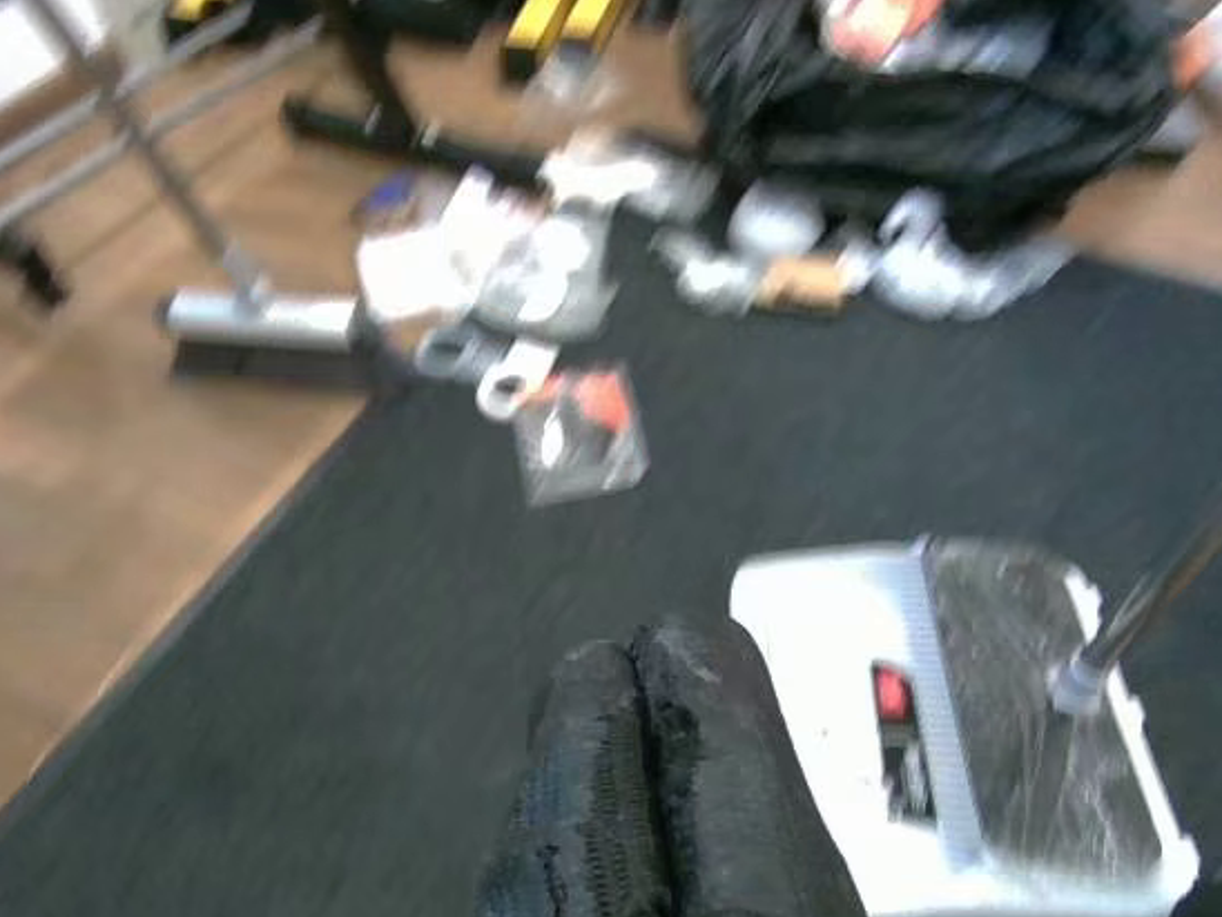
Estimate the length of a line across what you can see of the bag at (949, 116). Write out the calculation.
Physical size ≈ 45.9 cm
Edge pixels: (705, 116), (1162, 116)
Apparent size = 1162 - 705 = 457 px
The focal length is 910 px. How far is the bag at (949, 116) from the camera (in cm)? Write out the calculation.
Depth = focal length · physical size / apparent size = 910 · 45.9 / 457 = 91.4 cm
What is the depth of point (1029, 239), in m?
1.032
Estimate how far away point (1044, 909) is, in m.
0.529
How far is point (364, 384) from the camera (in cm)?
90.3
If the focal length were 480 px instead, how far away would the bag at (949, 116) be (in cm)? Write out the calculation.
Depth = focal length · physical size / apparent size = 480 · 45.9 / 457 = 48.2 cm
